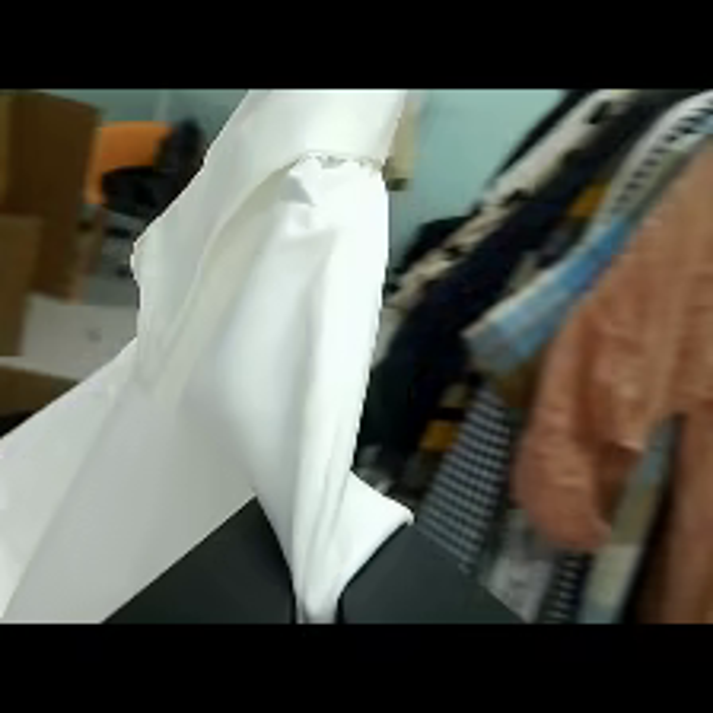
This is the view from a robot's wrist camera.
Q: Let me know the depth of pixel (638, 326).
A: It's about 92.9 centimeters away.
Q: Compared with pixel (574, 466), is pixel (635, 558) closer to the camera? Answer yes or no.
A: No
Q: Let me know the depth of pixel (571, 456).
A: It's about 100.8 centimeters away.
